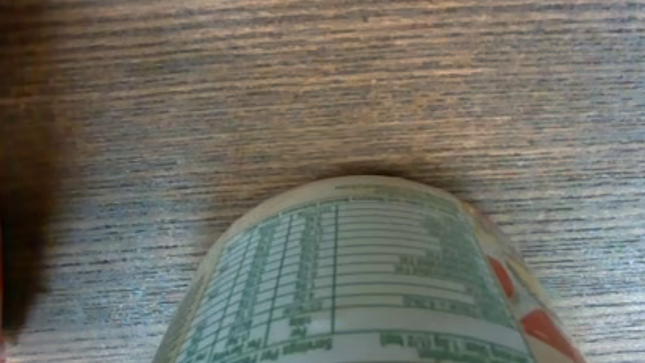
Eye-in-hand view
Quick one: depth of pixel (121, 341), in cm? Its depth is about 10.9 centimeters.
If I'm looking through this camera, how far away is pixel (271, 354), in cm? That's 6.1 centimeters.
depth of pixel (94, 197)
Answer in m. The camera is 0.096 meters from pixel (94, 197).
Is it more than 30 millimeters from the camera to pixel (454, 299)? Yes.
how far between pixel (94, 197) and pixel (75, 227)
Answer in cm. roughly 0.8 centimeters
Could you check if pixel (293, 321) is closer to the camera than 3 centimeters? No.
